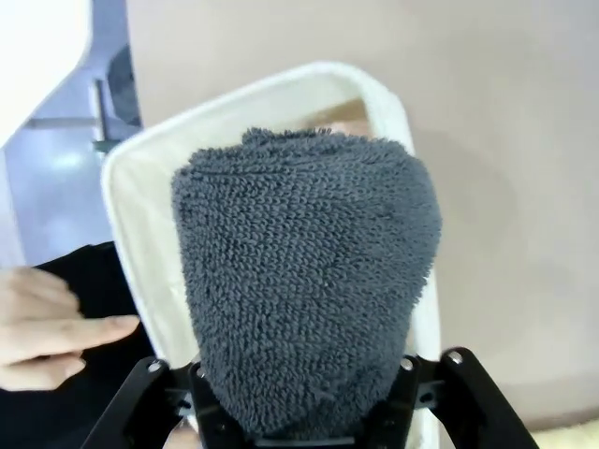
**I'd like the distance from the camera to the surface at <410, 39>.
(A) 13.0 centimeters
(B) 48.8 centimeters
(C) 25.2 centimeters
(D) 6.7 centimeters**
C

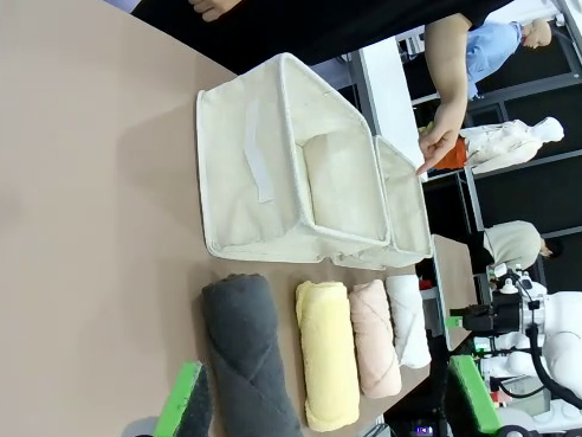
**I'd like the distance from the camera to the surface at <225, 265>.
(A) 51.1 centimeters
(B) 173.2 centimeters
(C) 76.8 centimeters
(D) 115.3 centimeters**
A

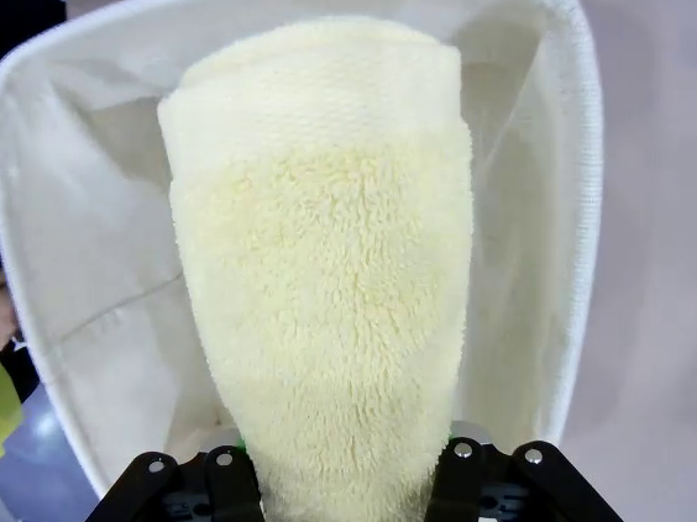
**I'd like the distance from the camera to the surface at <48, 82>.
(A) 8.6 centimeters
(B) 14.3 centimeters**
B

